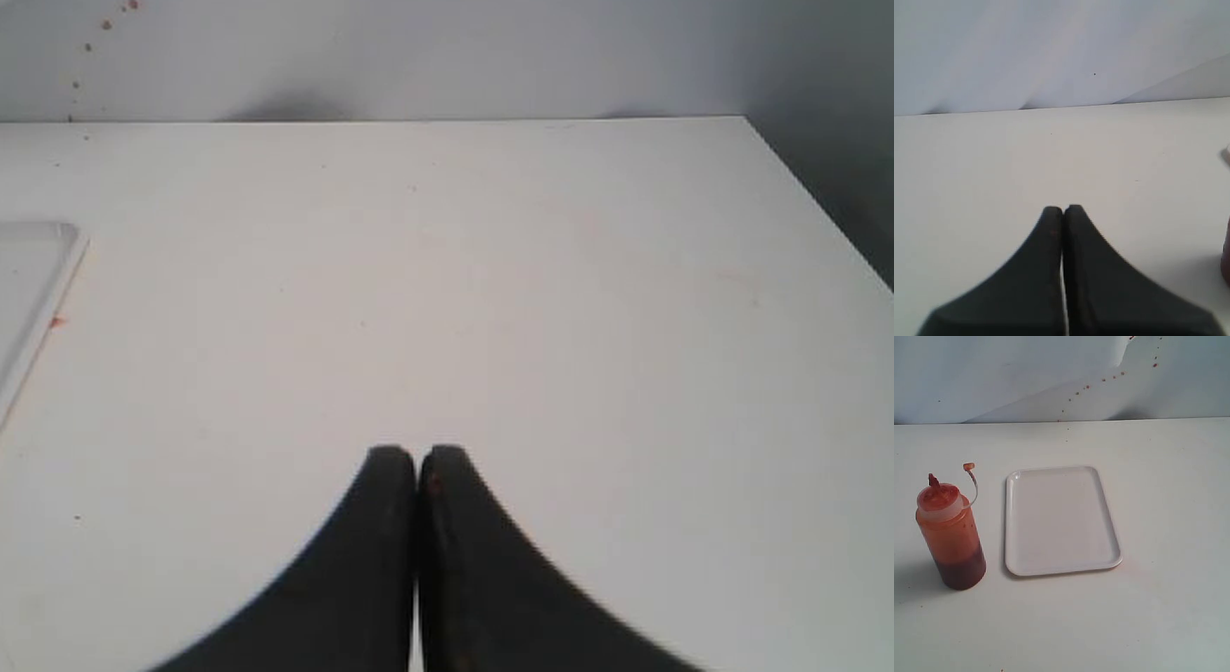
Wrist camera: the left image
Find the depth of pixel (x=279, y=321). I'd say 49.7 cm.
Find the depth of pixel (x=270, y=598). I'd say 7.7 cm.
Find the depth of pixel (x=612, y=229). I'd say 59.7 cm.
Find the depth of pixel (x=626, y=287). I'd say 53.6 cm.
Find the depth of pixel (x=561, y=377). I'd say 46.1 cm.
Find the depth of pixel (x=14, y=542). I'd say 35.8 cm.
